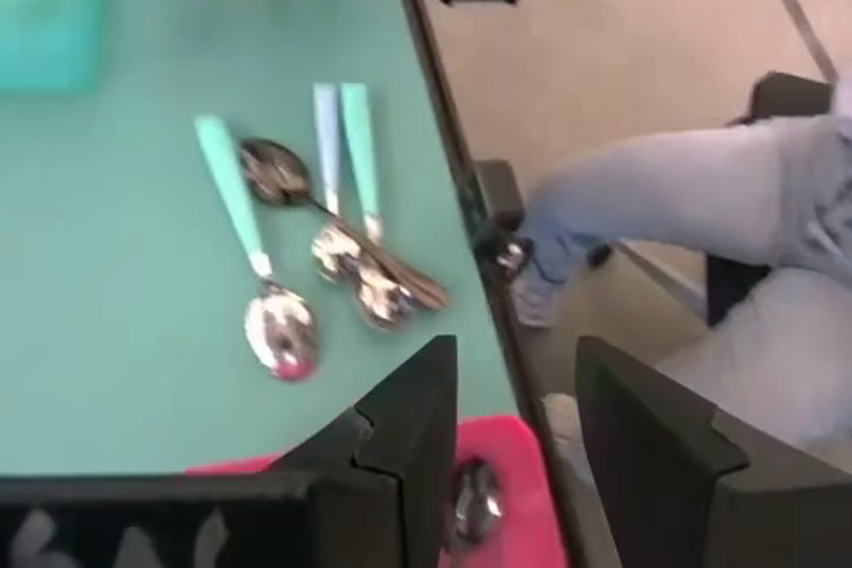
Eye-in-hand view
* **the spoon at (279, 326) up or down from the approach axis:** down
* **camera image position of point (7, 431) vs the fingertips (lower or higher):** lower
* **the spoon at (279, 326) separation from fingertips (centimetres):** 26.0
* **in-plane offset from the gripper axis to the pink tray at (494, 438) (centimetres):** right 0.3 and down 13.2
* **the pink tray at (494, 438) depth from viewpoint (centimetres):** 29.4
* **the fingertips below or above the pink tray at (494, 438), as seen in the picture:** above
